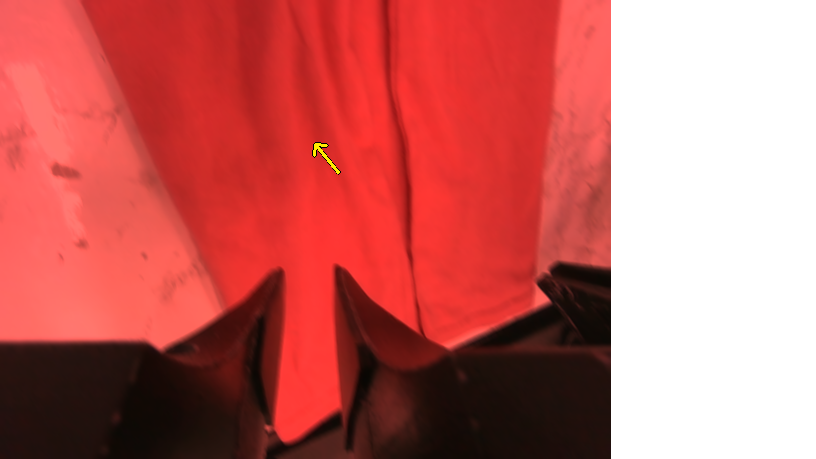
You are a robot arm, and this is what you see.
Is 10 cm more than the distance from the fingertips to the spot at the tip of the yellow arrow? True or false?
True

